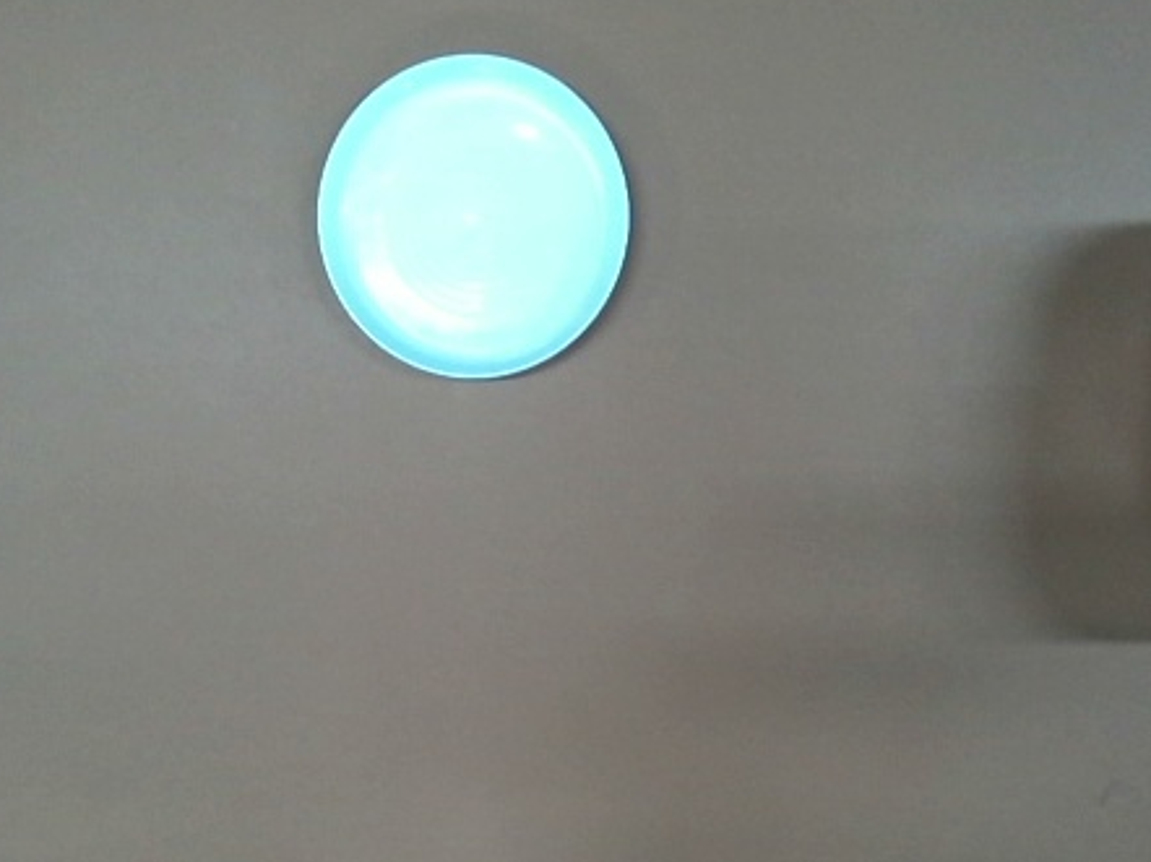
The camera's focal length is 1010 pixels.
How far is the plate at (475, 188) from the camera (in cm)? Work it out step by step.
True size ≈ 18.4 cm
Opposite edges: (473, 55), (473, 376)
Apparent size = 376 - 55 = 321 px
Distance = focal length × true size / apparent size = 1010 × 18.4 / 321 = 57.9 cm
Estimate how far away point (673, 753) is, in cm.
66.6
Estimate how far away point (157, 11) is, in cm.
59.8
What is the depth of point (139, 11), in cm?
59.9
